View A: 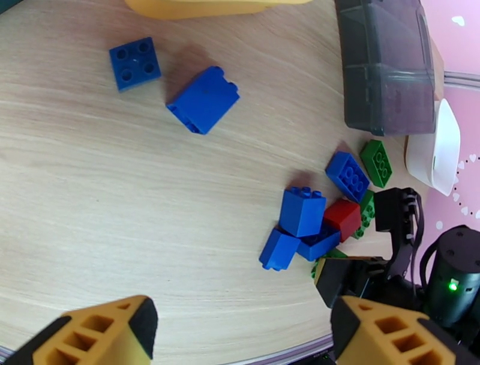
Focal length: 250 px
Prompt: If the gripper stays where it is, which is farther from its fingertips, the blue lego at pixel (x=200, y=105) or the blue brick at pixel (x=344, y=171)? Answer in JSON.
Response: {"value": "blue brick"}

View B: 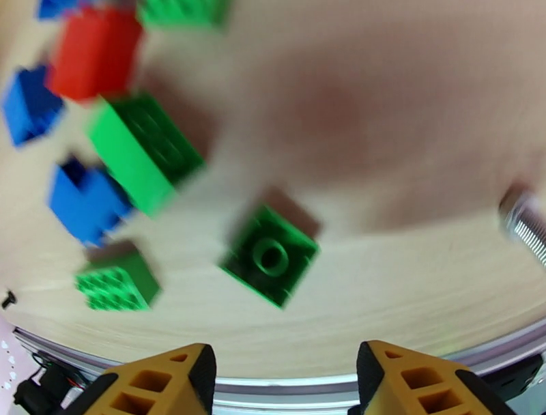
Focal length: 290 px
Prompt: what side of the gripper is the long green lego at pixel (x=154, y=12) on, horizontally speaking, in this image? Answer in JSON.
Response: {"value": "left"}

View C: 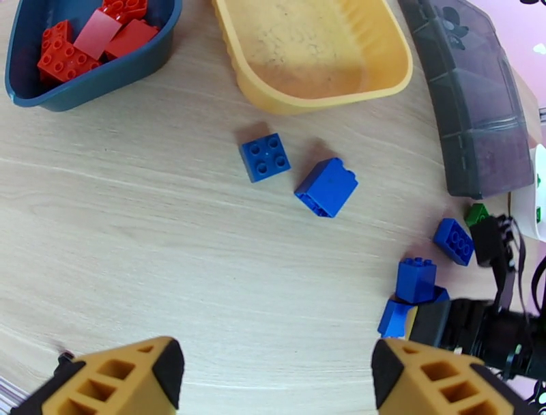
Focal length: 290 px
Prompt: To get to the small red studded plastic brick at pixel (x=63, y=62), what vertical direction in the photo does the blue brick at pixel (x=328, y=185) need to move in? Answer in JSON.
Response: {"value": "up"}

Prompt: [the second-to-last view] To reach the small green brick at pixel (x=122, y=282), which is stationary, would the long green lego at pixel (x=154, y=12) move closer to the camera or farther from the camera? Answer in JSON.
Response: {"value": "farther"}

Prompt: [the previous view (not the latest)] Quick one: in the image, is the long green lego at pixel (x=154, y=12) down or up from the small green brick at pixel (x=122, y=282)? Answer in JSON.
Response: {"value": "up"}

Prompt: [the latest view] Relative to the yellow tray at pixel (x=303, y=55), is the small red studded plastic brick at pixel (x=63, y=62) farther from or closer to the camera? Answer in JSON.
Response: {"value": "closer"}

